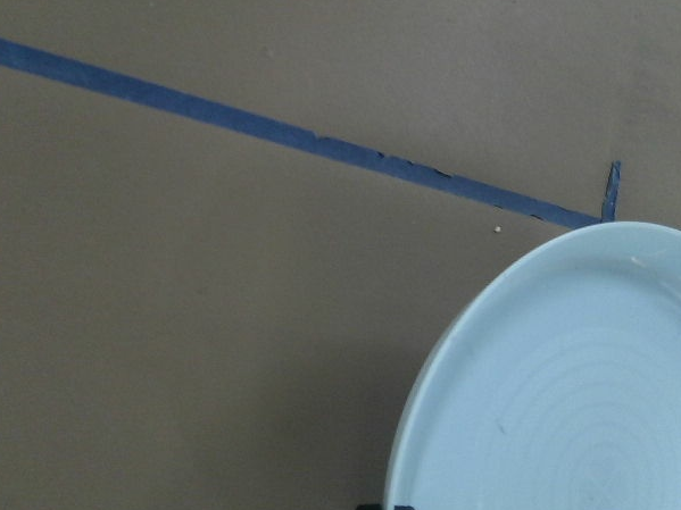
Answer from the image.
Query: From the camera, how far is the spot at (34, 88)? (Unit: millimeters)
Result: Close to 206 mm.
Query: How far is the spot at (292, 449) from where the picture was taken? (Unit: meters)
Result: The depth is 0.226 m.
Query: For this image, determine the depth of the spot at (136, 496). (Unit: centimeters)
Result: Estimated at 20.4 cm.
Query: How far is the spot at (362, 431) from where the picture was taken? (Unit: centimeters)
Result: That's 23.7 cm.
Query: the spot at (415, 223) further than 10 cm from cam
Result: Yes
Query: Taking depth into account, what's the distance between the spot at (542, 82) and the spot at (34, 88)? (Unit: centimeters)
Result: Looks like 24.5 cm.
